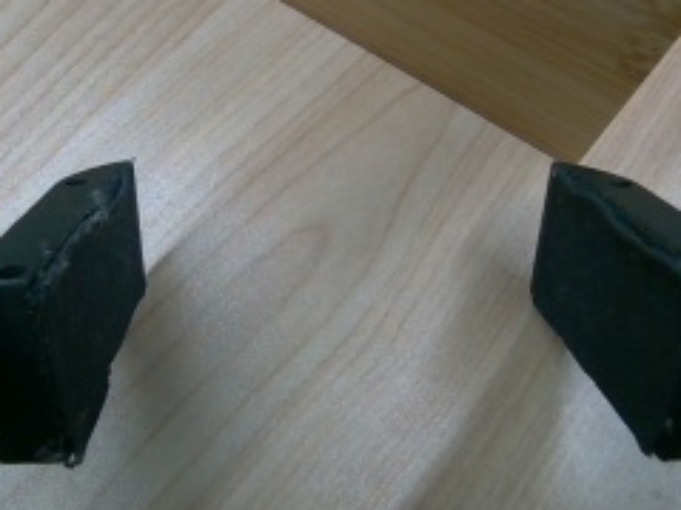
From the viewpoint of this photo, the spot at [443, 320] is 10.4 cm away.
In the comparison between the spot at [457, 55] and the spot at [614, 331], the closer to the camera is the spot at [614, 331].
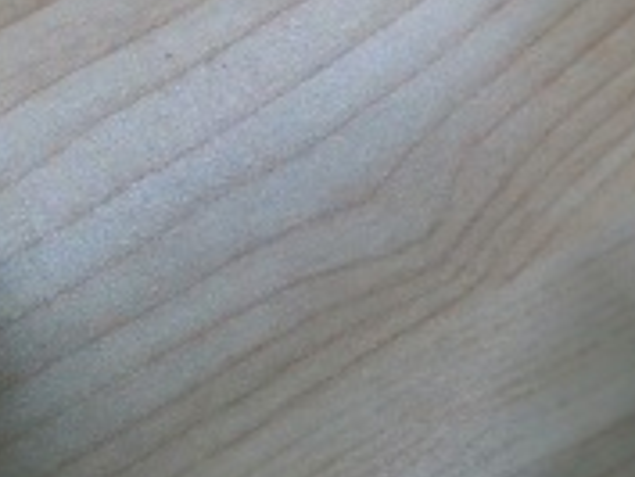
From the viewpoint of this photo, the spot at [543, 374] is 9.7 cm away.
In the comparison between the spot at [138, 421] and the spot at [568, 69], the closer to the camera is the spot at [138, 421].
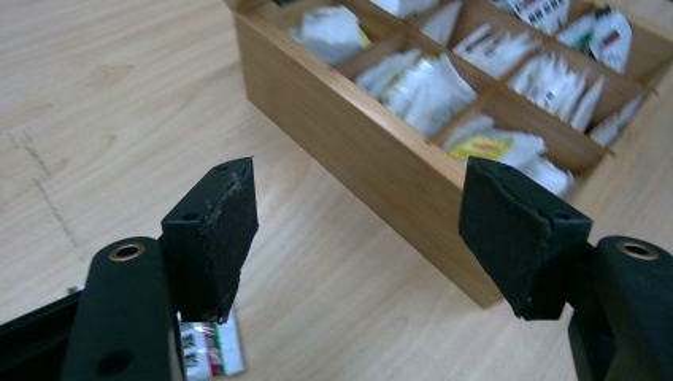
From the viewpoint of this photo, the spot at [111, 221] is 21.3 cm away.
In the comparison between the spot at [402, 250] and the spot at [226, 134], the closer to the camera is the spot at [402, 250].
